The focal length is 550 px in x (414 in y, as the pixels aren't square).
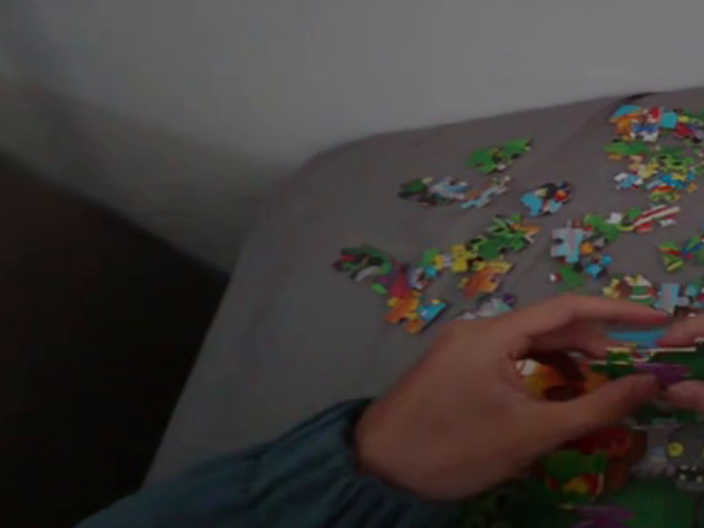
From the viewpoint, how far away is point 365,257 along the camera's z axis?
1.379 ft

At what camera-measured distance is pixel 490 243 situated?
14.94 inches

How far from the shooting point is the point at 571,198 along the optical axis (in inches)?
14.81

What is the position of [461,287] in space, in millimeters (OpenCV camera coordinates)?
(60, 22, 372)

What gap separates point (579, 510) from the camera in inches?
10.12

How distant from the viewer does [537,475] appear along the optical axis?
0.915 feet

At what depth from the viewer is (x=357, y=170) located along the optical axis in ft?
1.603

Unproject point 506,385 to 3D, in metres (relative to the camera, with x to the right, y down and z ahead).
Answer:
(0.052, 0.062, 0.218)

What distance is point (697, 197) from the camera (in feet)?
1.069

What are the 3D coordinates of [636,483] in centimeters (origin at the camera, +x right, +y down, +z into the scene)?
(11.8, 13.8, 25.0)

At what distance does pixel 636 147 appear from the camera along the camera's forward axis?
378mm

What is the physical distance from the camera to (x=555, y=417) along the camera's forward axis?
215 millimetres
